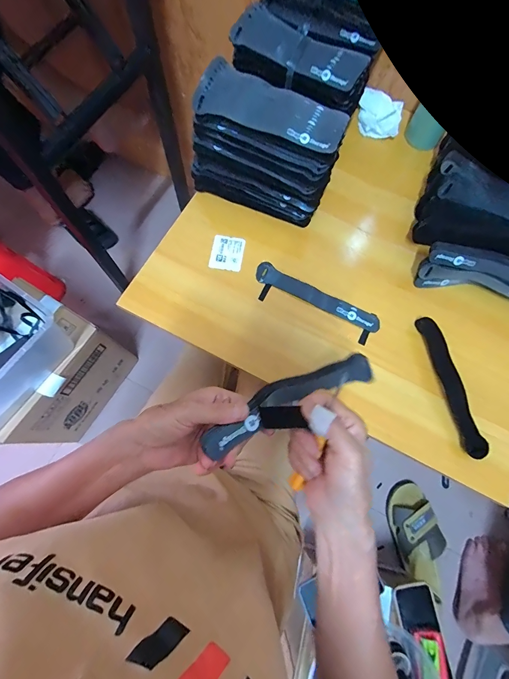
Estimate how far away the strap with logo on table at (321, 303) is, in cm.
46.9
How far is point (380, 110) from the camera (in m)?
0.572
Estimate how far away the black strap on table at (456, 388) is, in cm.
43.5
